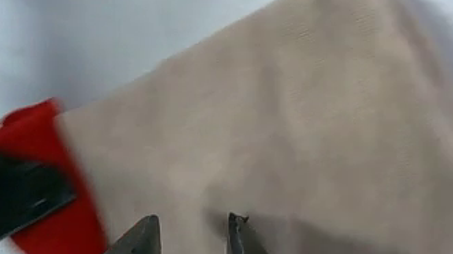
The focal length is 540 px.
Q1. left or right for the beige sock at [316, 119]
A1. To line up with the beige sock at [316, 119], the gripper must shift right.

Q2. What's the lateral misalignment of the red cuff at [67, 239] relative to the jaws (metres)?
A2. The side offset from the fingertips to the red cuff at [67, 239] works out to 0.047 metres to the left.

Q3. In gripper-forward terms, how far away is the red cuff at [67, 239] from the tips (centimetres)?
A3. Projected onto the approach axis, the distance from the fingertips to the red cuff at [67, 239] comes to 2.2 centimetres.

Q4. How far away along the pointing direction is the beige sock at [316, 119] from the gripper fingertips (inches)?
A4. In the gripper's forward direction, the gap from the tips to the beige sock at [316, 119] measures 0.9 inches.

